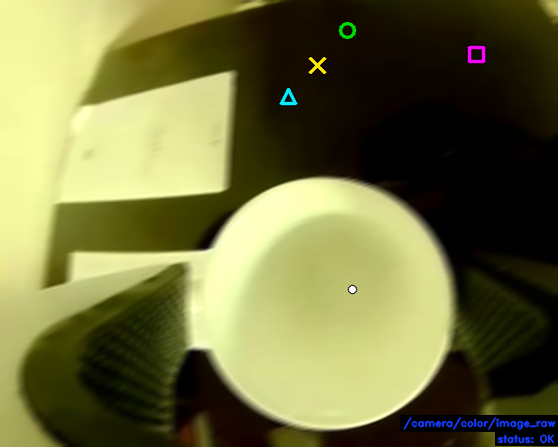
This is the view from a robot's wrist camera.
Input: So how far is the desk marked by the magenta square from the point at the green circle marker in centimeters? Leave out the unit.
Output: 12
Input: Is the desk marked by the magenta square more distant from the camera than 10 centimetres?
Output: Yes.
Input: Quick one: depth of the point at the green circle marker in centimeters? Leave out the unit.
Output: 20
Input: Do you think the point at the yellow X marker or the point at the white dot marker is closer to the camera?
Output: point at the white dot marker
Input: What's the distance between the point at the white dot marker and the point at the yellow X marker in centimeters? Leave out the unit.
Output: 18
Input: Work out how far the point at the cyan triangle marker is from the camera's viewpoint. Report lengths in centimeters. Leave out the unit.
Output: 21
